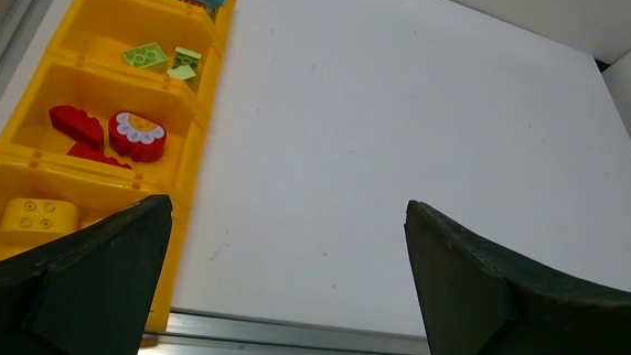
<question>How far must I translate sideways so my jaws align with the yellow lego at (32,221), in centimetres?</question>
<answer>left 24.1</answer>
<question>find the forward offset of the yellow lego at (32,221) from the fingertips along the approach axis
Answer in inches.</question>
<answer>4.7</answer>
